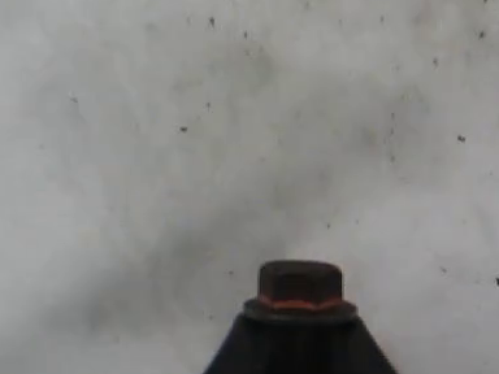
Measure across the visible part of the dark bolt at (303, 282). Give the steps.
Physical size ≈ 1.5 cm
Edges: (257, 280), (342, 284)
Size in the image = sqrt((342 - 257)^2 + (284 - 280)^2) = 85 px
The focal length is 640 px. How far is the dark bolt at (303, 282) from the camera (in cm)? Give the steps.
Depth = focal length * physical size / size in the image = 640 * 1.5 / 85 = 11.3 cm
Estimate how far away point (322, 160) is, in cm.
15.8
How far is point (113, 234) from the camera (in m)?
0.15
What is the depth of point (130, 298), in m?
0.15
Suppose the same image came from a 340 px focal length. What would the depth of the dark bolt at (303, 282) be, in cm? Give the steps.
Depth = focal length * physical size / size in the image = 340 * 1.5 / 85 = 6.0 cm
